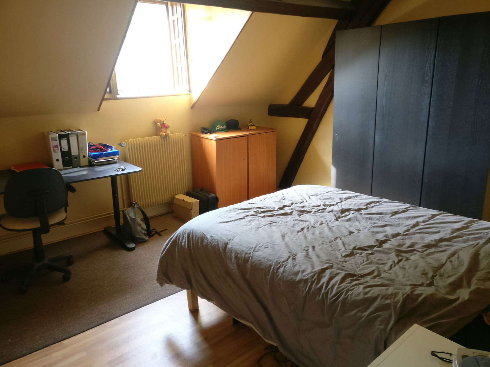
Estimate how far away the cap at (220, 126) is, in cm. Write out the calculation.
Edge pixels: (211, 128), (227, 128)
True size ~ 20.2 cm
Apparent size = 227 - 211 = 16 px
Focal length ~ 400 px
Depth = focal length * true size / apparent size = 400 * 20.2 / 16 = 505.0 cm
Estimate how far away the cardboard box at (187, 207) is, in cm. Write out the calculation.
Edge pixels: (186, 195), (186, 221)
True size ~ 29.9 cm
Apparent size = 221 - 195 = 26 px
Depth = focal length * true size / apparent size = 400 * 29.9 / 26 = 460.0 cm
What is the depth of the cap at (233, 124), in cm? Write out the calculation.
Edge pixels: (226, 124), (239, 124)
True size ~ 16.7 cm
Apparent size = 239 - 226 = 13 px
Depth = focal length * true size / apparent size = 400 * 16.7 / 13 = 513.8 cm
